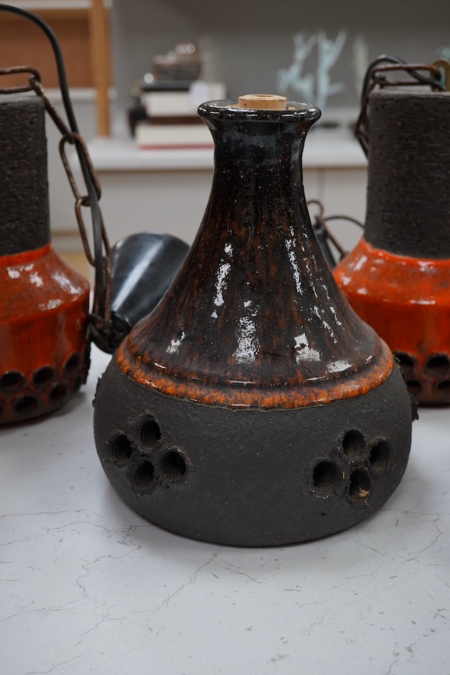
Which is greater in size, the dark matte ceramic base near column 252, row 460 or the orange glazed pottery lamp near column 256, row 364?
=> The orange glazed pottery lamp
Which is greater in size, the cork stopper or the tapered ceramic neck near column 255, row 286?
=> The tapered ceramic neck
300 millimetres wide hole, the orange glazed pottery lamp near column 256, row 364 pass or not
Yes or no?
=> Yes
